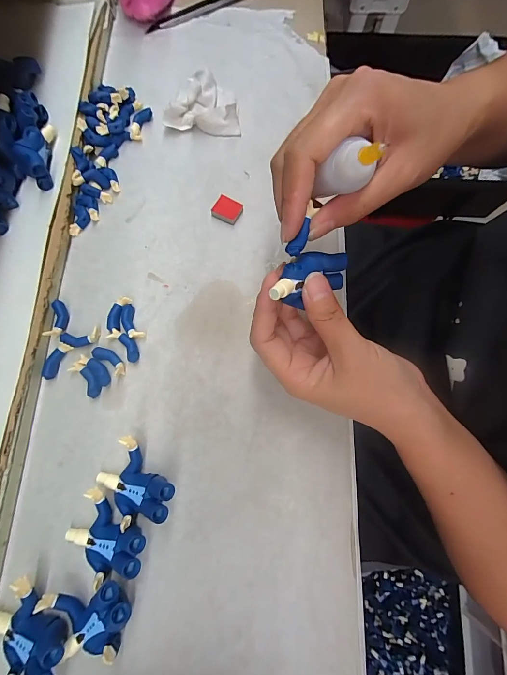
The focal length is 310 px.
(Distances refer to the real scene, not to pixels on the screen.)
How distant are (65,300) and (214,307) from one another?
11.9 centimetres

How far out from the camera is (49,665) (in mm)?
159

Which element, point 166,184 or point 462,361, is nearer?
point 462,361

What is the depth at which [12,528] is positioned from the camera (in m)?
0.200

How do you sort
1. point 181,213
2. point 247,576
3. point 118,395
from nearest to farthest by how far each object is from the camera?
point 247,576 → point 118,395 → point 181,213

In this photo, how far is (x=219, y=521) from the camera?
0.668 ft

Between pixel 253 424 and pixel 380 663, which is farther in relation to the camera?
pixel 380 663

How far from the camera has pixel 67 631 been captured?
7.18 inches

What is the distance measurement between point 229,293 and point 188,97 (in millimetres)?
190

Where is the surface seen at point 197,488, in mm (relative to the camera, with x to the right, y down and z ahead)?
(-39, 104, 211)

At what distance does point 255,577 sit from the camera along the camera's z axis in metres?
0.195

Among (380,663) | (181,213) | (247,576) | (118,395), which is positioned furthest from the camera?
(380,663)

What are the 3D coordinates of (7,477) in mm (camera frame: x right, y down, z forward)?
(-163, 92, 199)

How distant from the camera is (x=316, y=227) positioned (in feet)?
0.567

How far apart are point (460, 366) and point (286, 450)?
0.142m

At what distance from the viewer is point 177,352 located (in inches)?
9.36

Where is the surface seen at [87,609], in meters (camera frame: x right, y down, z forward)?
(-0.101, 0.165, 0.181)

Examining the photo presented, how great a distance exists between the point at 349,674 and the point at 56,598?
0.180m

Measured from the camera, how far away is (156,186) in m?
0.282

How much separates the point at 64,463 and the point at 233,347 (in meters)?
0.144

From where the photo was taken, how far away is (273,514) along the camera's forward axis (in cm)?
20.6

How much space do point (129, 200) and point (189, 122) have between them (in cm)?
9.3

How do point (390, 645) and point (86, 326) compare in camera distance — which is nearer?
point (86, 326)
